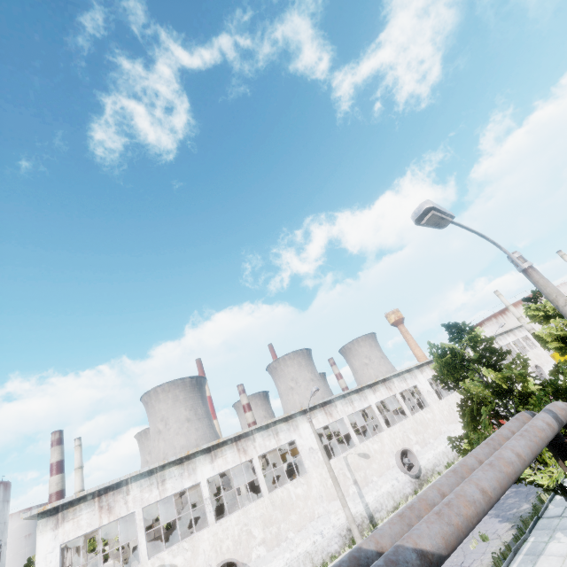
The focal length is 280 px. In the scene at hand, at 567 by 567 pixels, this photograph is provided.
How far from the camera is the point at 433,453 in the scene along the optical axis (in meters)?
29.1

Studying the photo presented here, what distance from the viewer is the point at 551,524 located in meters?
13.3

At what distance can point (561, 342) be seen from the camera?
20.0m

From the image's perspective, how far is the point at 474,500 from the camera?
5625 millimetres

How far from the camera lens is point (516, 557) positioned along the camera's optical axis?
12.3 meters

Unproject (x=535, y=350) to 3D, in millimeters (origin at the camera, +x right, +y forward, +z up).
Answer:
(45453, 51125, -12062)

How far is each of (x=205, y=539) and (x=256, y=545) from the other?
346 cm

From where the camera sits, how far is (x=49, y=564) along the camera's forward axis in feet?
49.5

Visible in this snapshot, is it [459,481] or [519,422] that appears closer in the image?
[459,481]

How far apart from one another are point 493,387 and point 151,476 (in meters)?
20.7

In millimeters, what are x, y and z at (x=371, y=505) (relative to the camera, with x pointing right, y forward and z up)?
(7307, 23500, -18396)

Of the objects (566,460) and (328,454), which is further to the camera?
(328,454)

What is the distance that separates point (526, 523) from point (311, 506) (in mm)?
13575

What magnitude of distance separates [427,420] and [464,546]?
17849 millimetres

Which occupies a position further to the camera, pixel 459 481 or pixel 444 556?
pixel 459 481

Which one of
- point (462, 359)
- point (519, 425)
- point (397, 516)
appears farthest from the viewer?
point (462, 359)

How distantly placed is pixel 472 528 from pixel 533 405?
7857 mm

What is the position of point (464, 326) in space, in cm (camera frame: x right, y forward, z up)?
(825, 1291, -196)

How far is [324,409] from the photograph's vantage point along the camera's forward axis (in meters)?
27.1

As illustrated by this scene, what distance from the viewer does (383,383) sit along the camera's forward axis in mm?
32031

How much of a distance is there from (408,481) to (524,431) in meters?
23.8

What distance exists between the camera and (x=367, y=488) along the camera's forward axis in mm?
24188

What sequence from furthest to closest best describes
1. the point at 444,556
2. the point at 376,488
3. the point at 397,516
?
the point at 376,488 > the point at 397,516 > the point at 444,556
